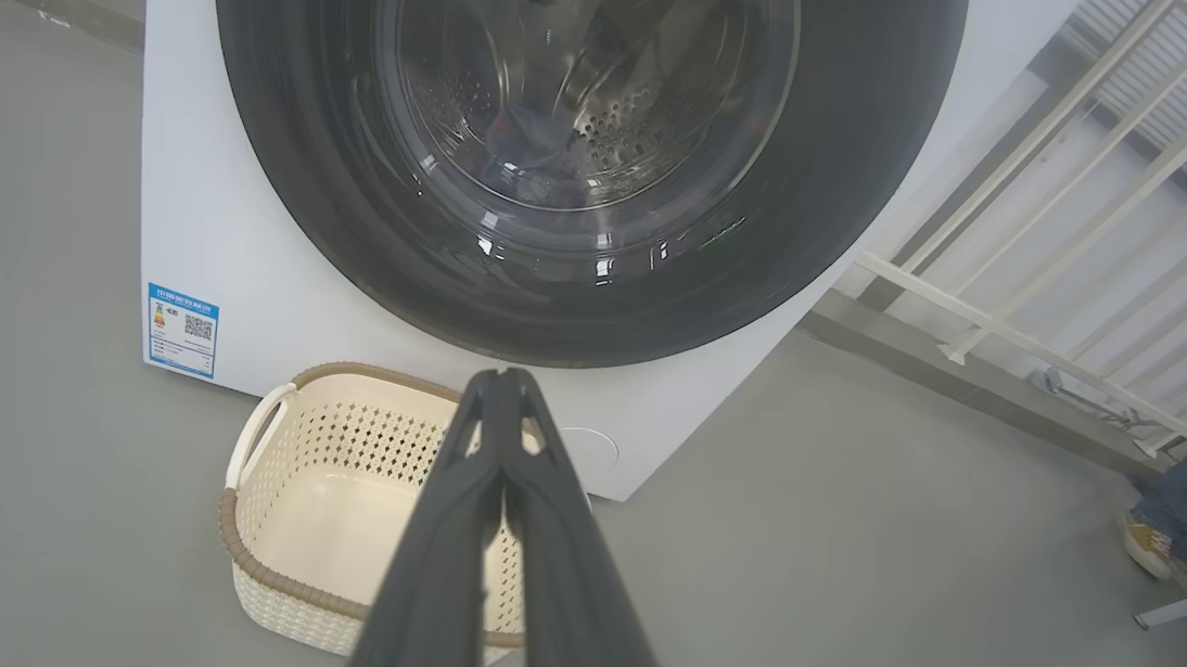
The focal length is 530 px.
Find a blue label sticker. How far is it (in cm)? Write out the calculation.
Location: (182, 318)
Edge pixels: (149, 327), (216, 334)
Size in the image = sqrt((216 - 149)^2 + (334 - 327)^2) = 67 px
Real size: about 6.9 cm
Depth = focal length * real size / size in the image = 530 * 6.9 / 67 = 54.6 cm
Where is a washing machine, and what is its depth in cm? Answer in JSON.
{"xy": [539, 133], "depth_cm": 42.7}
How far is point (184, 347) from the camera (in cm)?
53.5
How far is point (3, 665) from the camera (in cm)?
33.1
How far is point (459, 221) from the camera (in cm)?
43.4
